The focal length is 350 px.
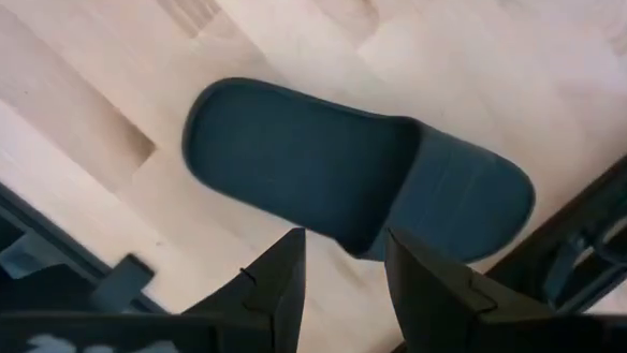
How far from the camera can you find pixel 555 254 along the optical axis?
0.868ft

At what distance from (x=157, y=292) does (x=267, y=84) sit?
18.3cm

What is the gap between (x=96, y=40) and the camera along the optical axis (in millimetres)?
218

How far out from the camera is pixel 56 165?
235 mm

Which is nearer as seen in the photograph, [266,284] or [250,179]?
[266,284]

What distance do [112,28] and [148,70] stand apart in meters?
0.032

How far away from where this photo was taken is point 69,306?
0.255 meters

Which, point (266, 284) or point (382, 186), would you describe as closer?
point (266, 284)

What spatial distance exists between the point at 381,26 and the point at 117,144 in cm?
19.7

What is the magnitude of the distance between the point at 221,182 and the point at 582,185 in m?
0.281

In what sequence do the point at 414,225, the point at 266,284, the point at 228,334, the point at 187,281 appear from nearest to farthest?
the point at 228,334
the point at 266,284
the point at 414,225
the point at 187,281

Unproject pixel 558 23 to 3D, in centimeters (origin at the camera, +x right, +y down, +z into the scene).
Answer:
(17.2, -10.8, 24.3)

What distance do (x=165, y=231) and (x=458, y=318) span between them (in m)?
0.237

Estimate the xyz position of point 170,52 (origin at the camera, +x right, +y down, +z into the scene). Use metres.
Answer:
(-0.094, -0.081, 0.224)

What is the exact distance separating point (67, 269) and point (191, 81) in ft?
0.568

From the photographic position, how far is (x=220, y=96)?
0.207 meters

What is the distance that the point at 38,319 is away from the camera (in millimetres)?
34

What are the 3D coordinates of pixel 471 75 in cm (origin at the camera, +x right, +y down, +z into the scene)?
(11.3, -7.2, 24.6)

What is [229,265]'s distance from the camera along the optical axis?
0.873ft

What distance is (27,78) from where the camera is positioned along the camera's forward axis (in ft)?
0.719

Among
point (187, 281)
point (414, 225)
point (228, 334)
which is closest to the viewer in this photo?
point (228, 334)

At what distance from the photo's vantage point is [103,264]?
0.836 feet

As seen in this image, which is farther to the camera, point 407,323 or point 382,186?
point 382,186
